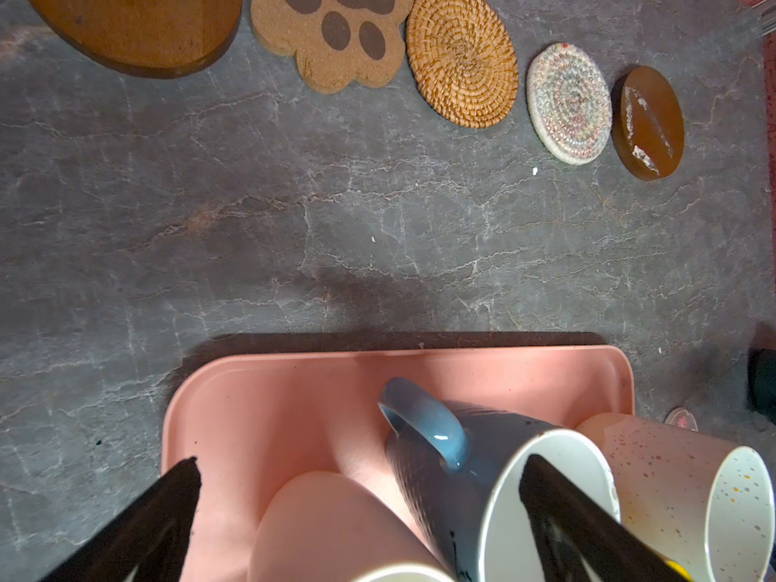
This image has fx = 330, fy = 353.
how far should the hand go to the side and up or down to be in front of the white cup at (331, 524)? Left 11 mm / down 53 mm
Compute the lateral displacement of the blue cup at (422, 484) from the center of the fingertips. Right 31 mm
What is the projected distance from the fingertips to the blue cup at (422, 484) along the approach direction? 41 mm
